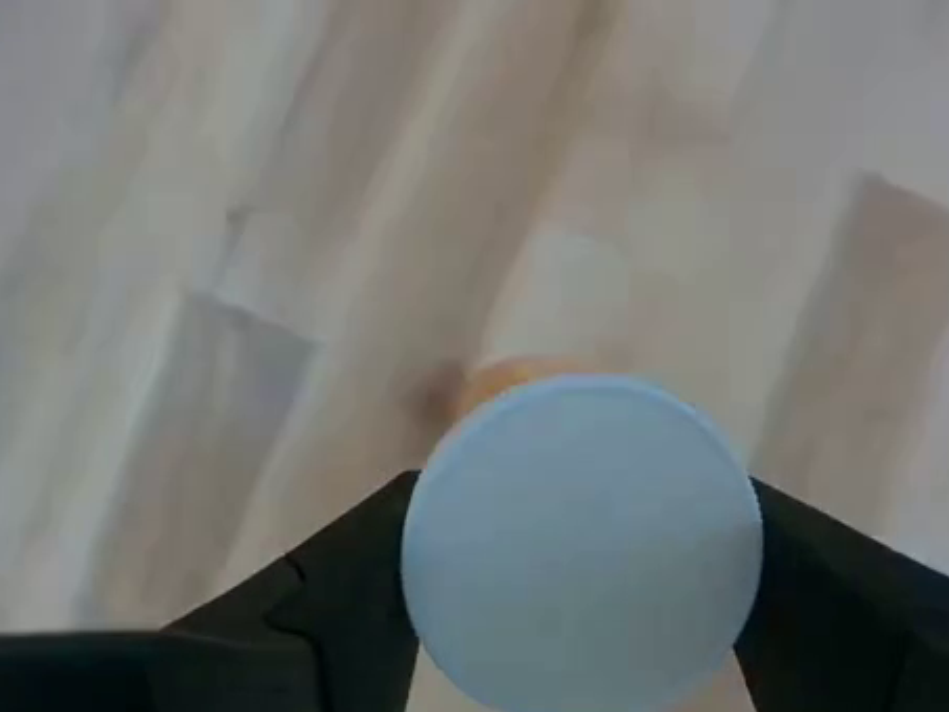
How far would my fingertips travel in a straight line to get to the white cap?
1) 0.04 meters
2) 0.03 meters
2
